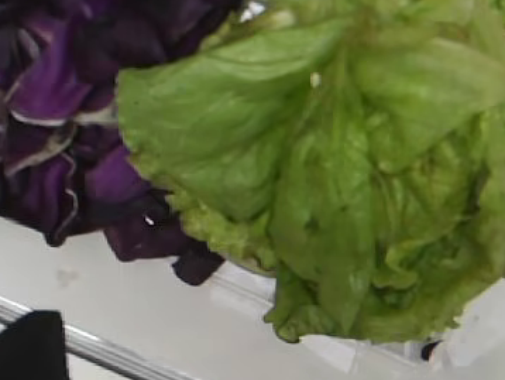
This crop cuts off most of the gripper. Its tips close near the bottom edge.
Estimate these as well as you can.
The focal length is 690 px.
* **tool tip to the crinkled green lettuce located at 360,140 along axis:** 5.5 centimetres.
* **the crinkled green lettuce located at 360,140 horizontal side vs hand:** Right.
